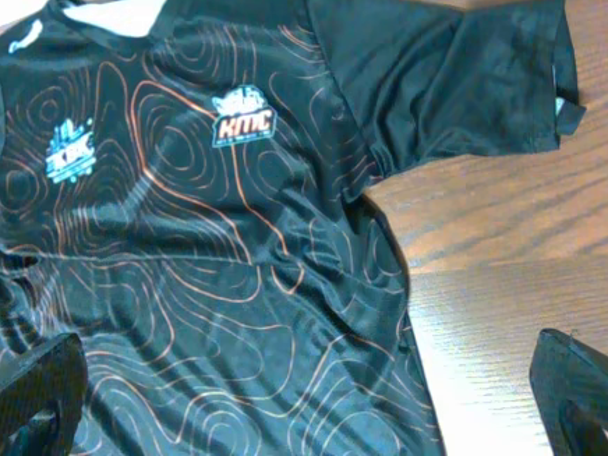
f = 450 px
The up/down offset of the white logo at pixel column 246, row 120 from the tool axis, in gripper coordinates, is 3.9 cm down.
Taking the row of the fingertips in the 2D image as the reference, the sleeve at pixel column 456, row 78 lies above it.
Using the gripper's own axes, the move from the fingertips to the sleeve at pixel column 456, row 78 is 12.2 cm right, 1.0 cm up and 30.7 cm forward.
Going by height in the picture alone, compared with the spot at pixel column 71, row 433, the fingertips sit higher.
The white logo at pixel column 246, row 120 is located 37.0 cm from the end effector's fingertips.
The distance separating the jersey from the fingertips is 41.7 cm.
